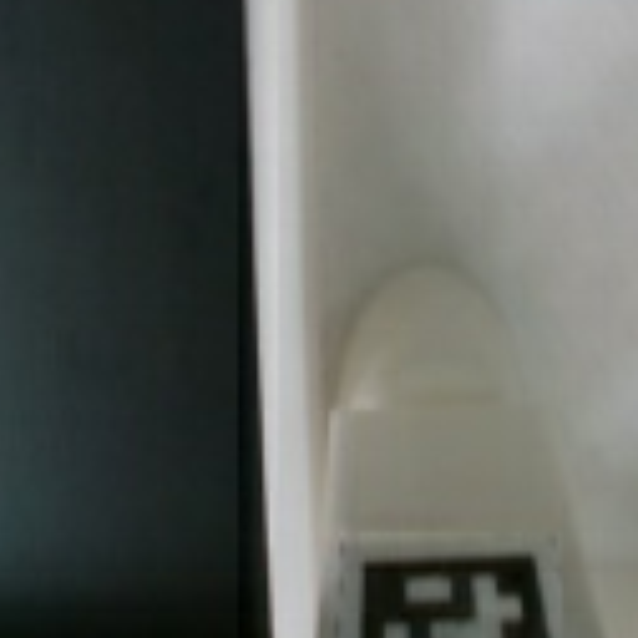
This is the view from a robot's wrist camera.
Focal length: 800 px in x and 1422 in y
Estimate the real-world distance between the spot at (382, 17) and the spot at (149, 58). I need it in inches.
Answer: 1.5
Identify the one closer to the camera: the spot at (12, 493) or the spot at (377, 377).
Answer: spot at (377, 377)
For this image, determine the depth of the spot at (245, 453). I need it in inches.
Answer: 6.0
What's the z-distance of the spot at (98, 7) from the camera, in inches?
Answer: 5.4
